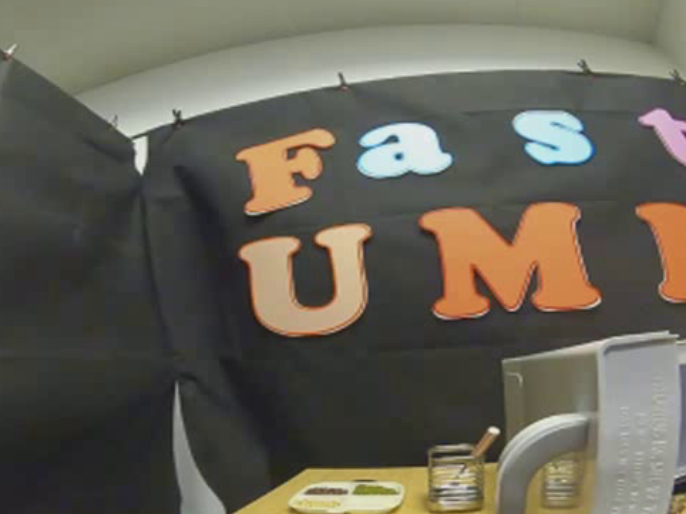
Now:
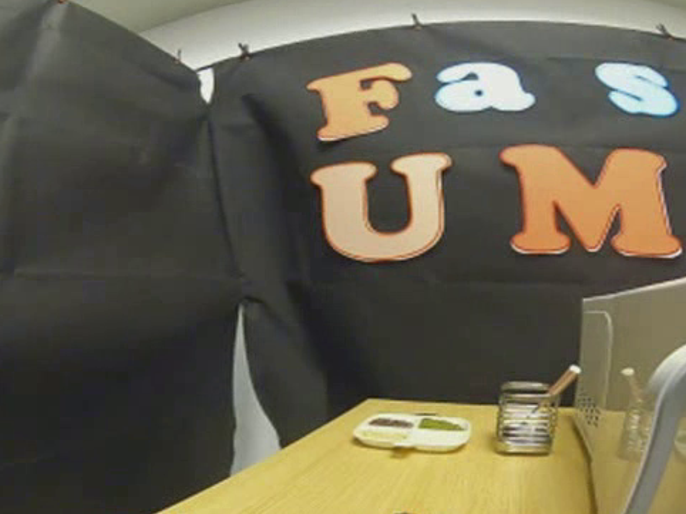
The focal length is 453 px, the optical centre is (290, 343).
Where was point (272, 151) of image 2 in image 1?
[201, 226]
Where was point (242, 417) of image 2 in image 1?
[187, 490]
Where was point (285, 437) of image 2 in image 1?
[230, 506]
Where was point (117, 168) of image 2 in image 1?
[51, 247]
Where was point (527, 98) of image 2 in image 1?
[445, 159]
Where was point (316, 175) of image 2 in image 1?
[243, 251]
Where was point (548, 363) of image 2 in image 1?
[475, 424]
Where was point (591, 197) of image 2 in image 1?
[508, 256]
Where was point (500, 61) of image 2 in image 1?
[420, 121]
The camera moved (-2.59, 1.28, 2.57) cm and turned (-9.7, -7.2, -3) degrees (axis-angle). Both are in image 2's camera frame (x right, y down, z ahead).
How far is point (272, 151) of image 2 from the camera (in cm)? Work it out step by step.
Same point in image 1: (201, 226)
Lens distortion: too large to triangulate
Depth by eye ~ 116.8 cm
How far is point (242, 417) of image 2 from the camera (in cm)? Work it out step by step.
Same point in image 1: (187, 490)
Lens distortion: too large to triangulate
Depth by eye ~ 126.3 cm
